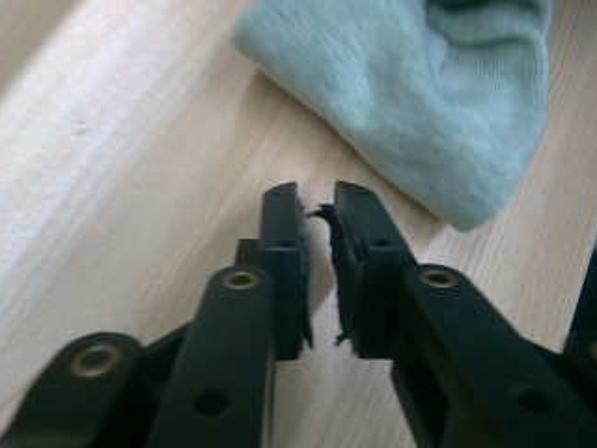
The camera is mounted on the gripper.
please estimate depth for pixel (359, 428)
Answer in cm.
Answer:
10.9 cm
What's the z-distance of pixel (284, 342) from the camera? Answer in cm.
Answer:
7.9 cm
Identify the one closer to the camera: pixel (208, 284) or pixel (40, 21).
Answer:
pixel (208, 284)
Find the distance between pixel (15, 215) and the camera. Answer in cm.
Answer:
10.0 cm
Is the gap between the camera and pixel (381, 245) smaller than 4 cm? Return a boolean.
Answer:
false
